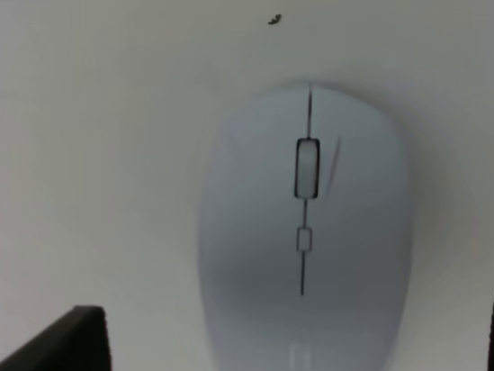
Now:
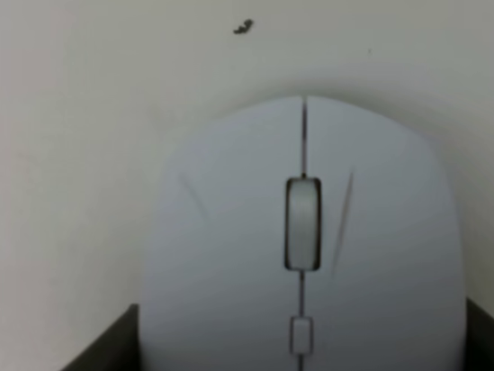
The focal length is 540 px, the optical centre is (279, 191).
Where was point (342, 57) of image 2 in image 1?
[343, 38]
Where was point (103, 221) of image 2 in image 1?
[179, 163]
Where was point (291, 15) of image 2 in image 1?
[306, 11]
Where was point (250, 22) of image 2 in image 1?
[280, 16]
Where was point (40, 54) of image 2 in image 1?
[133, 47]
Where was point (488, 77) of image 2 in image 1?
[447, 48]
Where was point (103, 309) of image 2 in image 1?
[180, 227]
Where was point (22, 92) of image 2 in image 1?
[122, 74]
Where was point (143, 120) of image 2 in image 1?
[205, 90]
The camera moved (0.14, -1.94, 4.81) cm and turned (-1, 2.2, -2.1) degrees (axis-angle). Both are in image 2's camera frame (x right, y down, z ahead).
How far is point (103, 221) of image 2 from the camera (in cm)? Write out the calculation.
Same point in image 1: (179, 163)
Lens distortion: small
Corrected for the turn = (179, 163) rotated by (1, -2.2, 2.1) degrees = (159, 149)
Parallax in y = 149 − 221 = -72 px
Pixels from centre = 149 − 191 = -42 px
Depth = (focal length × move down − pixels from centre × move ahead) / parallax = (540 × (-1.94) − (-42) × 4.81) / (-72) = (-1047.6 − (-202.02)) / (-72) = -845.58 / (-72) = 11.7 cm
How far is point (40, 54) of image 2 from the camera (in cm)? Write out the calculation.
Same point in image 1: (133, 47)
Lens distortion: small
Corrected for the turn = (133, 47) rotated by (1, -2.2, 2.1) degrees = (115, 29)
Parallax in x = 115 − 40 = 75 px
Pixels from centre = 115 − 279 = -164 px
Depth = (focal length × move right − pixels from centre × move ahead) / parallax = (540 × 0.14 − (-164) × 4.81) / 75 = (75.6 − (-788.84)) / 75 = 864.44 / 75 = 11.5 cm
